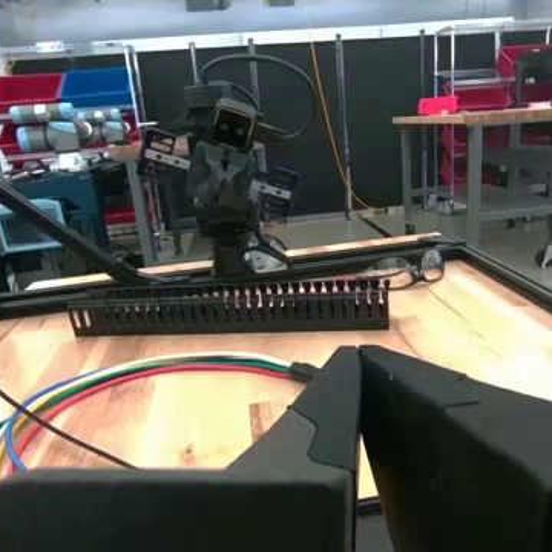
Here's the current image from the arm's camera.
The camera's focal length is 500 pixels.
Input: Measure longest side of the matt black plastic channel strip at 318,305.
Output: 16.0 in
